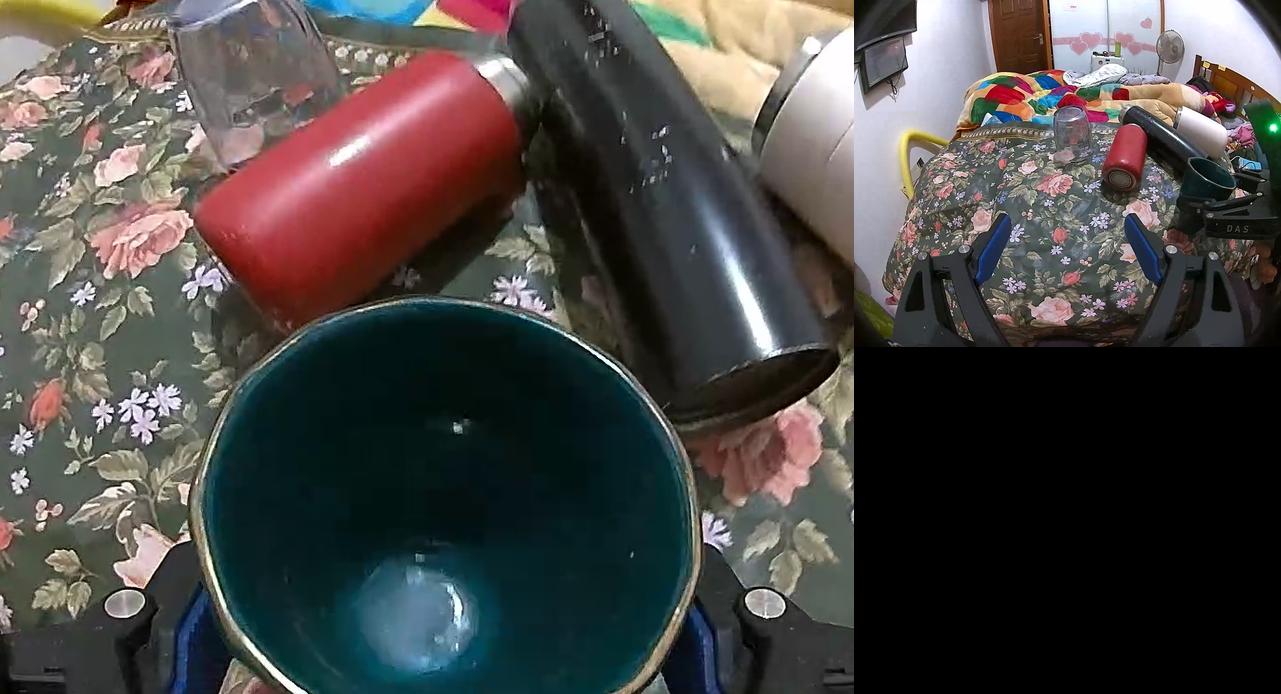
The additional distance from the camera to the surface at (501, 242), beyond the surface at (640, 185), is 5.7 cm.
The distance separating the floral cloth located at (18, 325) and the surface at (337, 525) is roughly 22.0 cm.
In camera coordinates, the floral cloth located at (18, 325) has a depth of 22.8 cm.
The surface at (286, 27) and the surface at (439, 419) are 18.8 cm apart.
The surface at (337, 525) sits 11.1 cm from the camera.
